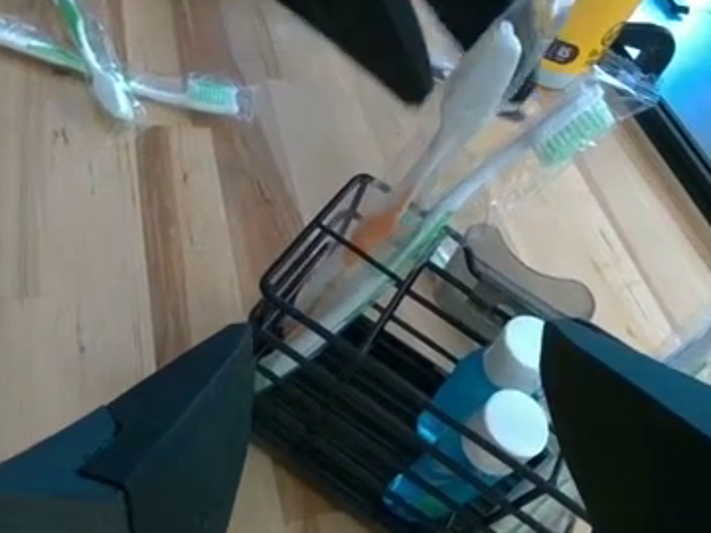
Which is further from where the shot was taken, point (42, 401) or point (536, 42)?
point (42, 401)

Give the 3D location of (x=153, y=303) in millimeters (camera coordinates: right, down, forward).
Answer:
(-96, 17, 302)

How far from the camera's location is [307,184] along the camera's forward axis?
375 millimetres

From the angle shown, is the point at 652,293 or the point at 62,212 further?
the point at 652,293

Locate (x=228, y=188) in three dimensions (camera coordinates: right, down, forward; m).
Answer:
(-0.071, -0.044, 0.355)

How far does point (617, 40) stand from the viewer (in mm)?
551

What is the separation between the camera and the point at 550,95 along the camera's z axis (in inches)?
20.04

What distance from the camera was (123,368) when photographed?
28.0 centimetres

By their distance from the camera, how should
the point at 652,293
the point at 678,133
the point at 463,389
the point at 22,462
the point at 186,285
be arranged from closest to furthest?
the point at 22,462 < the point at 463,389 < the point at 186,285 < the point at 652,293 < the point at 678,133

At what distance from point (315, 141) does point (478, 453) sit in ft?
0.81

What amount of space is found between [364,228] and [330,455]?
99 millimetres

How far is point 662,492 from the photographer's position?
0.07 m

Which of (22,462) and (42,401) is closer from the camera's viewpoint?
(22,462)

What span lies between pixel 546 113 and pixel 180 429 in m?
0.19

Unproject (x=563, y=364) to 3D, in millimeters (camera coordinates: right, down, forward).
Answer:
(31, 15, 97)

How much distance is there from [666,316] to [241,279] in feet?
0.87

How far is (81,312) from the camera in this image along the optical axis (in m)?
0.29

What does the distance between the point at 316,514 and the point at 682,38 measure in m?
2.99

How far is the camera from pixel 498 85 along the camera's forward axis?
0.18 meters

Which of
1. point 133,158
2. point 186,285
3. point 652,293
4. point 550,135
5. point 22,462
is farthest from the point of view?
point 652,293

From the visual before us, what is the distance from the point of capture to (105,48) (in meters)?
0.38

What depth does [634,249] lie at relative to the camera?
1.415 feet

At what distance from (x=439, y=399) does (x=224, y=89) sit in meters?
0.25
